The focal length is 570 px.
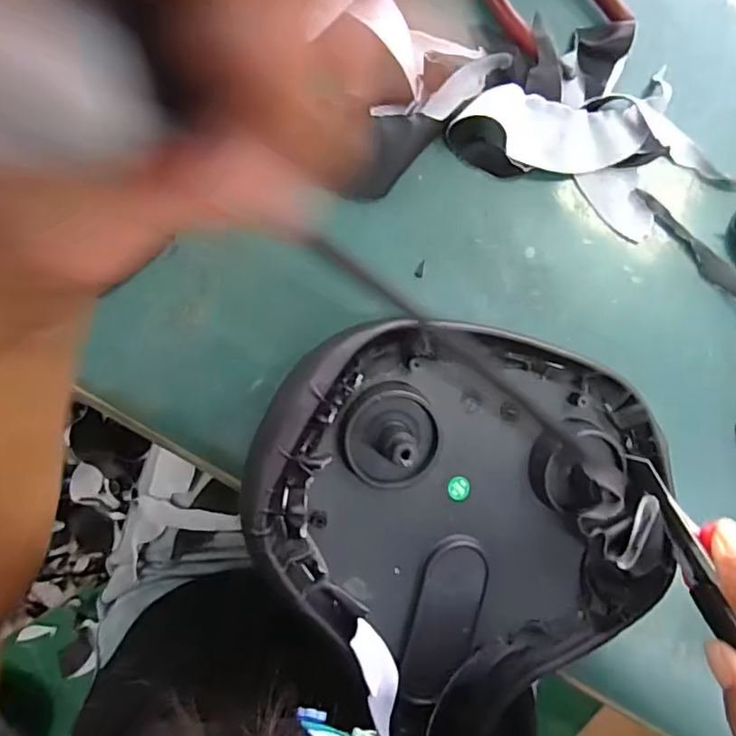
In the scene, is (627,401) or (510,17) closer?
(627,401)

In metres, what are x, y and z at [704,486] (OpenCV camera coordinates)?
(0.192, 0.067, 0.313)

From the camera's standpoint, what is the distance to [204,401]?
28.3cm

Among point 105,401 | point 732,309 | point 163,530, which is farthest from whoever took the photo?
point 163,530

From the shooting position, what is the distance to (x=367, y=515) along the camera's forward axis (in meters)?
0.236

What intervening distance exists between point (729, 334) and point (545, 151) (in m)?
0.149

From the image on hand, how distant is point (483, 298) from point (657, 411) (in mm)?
122

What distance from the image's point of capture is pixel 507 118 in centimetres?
27.6

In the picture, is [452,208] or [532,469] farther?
[452,208]

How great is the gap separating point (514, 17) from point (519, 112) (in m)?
0.054

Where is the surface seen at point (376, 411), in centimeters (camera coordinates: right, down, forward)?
(0.4, 1.7, 23.1)

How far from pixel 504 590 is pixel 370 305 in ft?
0.485

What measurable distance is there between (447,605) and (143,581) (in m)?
0.255

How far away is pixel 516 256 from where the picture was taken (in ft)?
0.974

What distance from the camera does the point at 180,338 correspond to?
28.4 centimetres

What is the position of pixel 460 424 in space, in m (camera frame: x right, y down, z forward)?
(0.042, 0.025, 0.250)

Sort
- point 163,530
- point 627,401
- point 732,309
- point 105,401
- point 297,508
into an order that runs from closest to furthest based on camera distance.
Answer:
1. point 297,508
2. point 627,401
3. point 105,401
4. point 732,309
5. point 163,530

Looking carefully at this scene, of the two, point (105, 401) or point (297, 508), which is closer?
point (297, 508)

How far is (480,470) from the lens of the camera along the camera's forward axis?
0.837 ft

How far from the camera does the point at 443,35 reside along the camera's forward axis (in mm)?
289

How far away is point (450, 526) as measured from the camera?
0.252m

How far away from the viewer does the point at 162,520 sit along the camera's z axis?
1.403ft

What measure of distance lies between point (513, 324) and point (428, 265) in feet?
0.182
